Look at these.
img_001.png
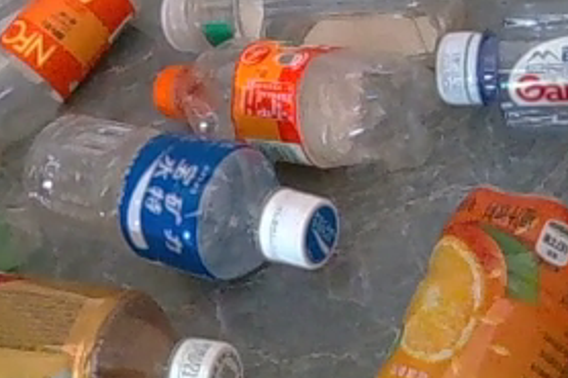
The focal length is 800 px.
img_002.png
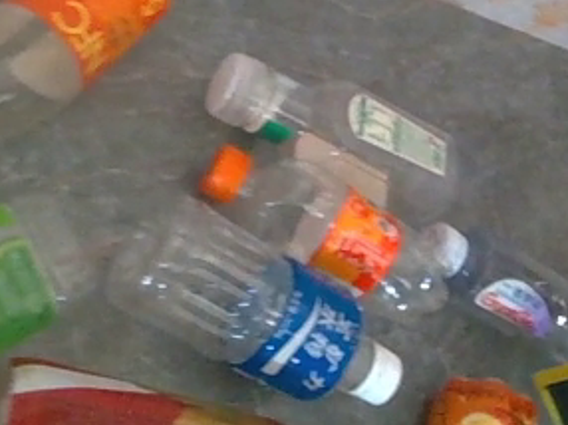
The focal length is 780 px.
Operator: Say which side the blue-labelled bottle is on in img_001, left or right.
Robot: Left.
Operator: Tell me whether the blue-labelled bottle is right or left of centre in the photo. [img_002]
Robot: Left.
